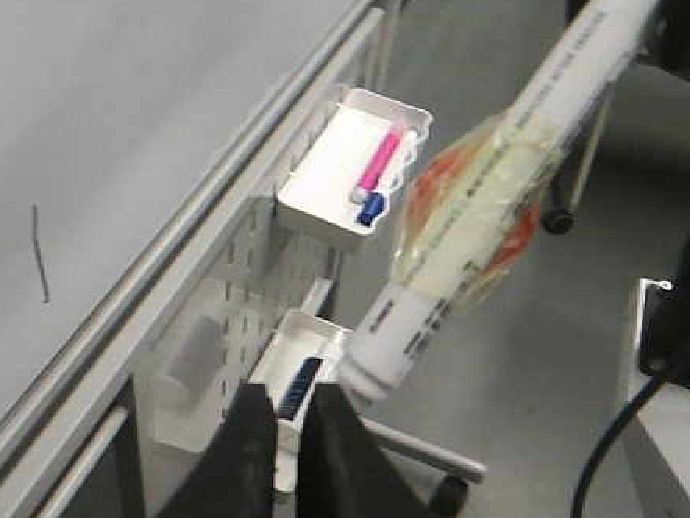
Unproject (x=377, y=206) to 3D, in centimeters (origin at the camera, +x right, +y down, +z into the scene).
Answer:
(2.6, -4.3, 63.9)

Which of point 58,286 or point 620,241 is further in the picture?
point 620,241

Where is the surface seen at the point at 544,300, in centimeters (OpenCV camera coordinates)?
(37.6, 7.7, 150.3)

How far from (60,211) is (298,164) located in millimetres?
365

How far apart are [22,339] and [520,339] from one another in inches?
47.80

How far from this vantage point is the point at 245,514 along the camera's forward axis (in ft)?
0.268

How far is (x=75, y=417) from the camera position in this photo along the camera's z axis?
1.216 ft

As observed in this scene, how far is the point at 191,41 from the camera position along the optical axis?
1.188 ft

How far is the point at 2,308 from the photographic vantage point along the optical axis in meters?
0.280

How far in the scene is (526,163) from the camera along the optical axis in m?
0.157

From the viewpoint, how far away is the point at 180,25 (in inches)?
13.65

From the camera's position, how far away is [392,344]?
162 mm

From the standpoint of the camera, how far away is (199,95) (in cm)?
39.2

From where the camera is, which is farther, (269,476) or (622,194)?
(622,194)

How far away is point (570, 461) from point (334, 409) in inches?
49.17

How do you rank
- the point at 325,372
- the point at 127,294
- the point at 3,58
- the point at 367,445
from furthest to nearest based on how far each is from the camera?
1. the point at 325,372
2. the point at 127,294
3. the point at 3,58
4. the point at 367,445

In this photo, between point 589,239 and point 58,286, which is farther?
point 589,239

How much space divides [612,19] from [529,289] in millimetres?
1398

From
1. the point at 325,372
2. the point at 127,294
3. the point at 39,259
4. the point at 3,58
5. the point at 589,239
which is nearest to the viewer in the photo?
the point at 3,58

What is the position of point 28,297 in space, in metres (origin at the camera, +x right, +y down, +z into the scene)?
(-0.124, 0.015, 0.296)

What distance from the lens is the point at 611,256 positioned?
1.617 metres

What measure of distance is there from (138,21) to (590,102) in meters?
0.210

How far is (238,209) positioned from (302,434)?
0.405 m
